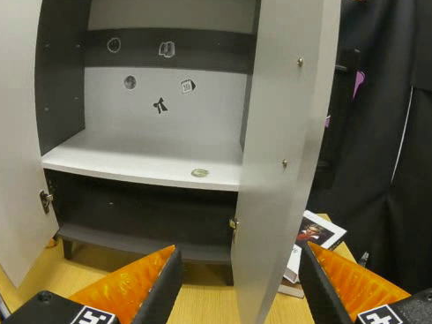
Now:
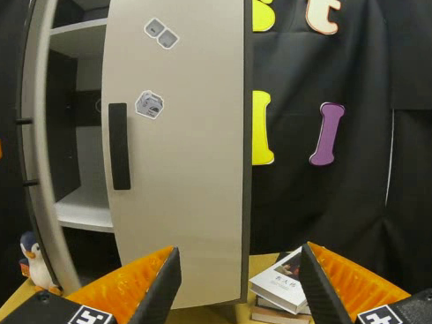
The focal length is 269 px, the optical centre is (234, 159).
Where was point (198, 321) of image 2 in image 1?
[191, 278]
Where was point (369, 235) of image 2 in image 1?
[371, 209]
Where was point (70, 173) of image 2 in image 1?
[73, 115]
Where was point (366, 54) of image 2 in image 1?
[392, 26]
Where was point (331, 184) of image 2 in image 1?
[340, 152]
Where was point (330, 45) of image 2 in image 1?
[357, 10]
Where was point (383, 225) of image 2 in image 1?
[386, 202]
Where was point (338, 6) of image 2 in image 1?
out of view
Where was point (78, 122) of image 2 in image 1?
[89, 62]
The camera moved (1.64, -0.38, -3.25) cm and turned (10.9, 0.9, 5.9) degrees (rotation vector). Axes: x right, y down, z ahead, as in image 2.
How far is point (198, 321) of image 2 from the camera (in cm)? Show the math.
Same point in image 1: (191, 278)
Lens distortion: too large to triangulate
Depth ≈ 57.3 cm
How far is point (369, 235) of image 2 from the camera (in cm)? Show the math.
Same point in image 1: (371, 209)
Lens distortion: too large to triangulate
Depth ≈ 115.8 cm
